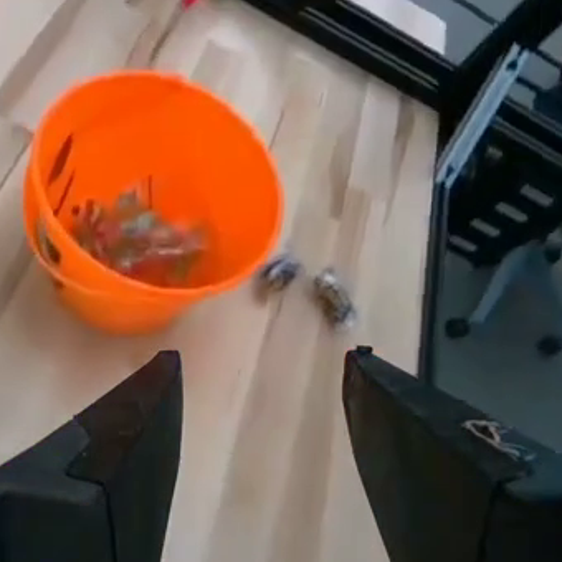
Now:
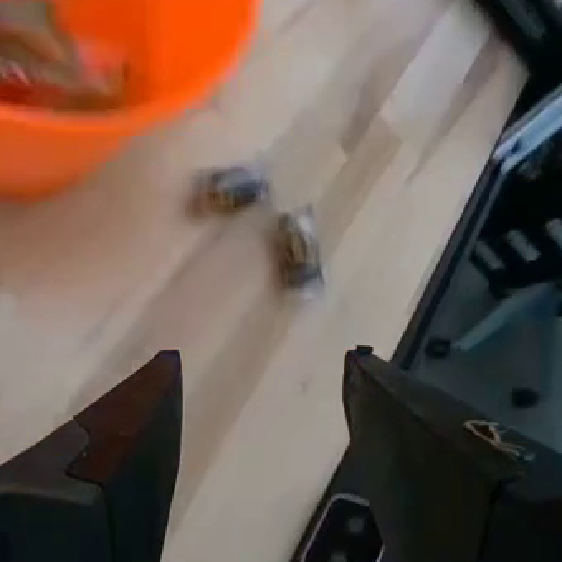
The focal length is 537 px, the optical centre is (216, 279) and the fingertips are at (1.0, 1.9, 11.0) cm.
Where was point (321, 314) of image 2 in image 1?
[361, 333]
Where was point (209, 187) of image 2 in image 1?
[264, 279]
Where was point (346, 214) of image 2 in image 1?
[353, 259]
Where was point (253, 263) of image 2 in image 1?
[307, 317]
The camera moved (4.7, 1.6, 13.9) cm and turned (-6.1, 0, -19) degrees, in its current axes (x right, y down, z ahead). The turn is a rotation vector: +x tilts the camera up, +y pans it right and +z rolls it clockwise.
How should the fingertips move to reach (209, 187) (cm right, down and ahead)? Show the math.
Same point in image 1: (264, 279)
Lens distortion: small
With the camera's turn undone = (264, 279) rotated by (6.1, 0, 19) degrees = (271, 238)
Shift in x = 271 - 209 = 62 px
Pixels from centre = 271 - 216 = 55 px
Depth = (focal length · move right - pixels from centre · move ahead) / shift = (537 · 4.7 - 55 · 13.9) / 62 = (2523.9 - 764.5) / 62 = 1759.4 / 62 = 28.4 cm
Right of the camera = (x - centre x) · depth / focal length = (209 - 216) · 28.4 / 537 = -0.4 cm
Down from the camera = (y - centre y) · depth / focal length = (187 - 279) · 28.4 / 537 = -4.9 cm
Offset = (right, down, depth) - fingertips = (-0.4, -4.9, 28.4) - (1.0, 1.9, 11.0) = (-1.4, -6.8, 17.4) cm
Between the fingers? no
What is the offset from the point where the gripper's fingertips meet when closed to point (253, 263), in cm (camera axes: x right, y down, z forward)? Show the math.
Same point in image 1: (307, 317)
Lens distortion: small
With the camera's turn undone = (307, 317) rotated by (6.1, 0, 19) degrees = (299, 288)
Shift in x = 299 - 253 = 46 px
Pixels from centre = 299 - 216 = 83 px
Depth = (focal length · move right - pixels from centre · move ahead) / shift = (537 · 4.7 - 83 · 13.9) / 46 = (2523.9 - 1153.7) / 46 = 1370.2 / 46 = 29.8 cm
Right of the camera = (x - centre x) · depth / focal length = (253 - 216) · 29.8 / 537 = 2.1 cm
Down from the camera = (y - centre y) · depth / focal length = (263 - 279) · 29.8 / 537 = -0.9 cm
Offset = (right, down, depth) - fingertips = (2.1, -0.9, 29.8) - (1.0, 1.9, 11.0) = (1.1, -2.8, 18.8) cm
Between the fingers? no
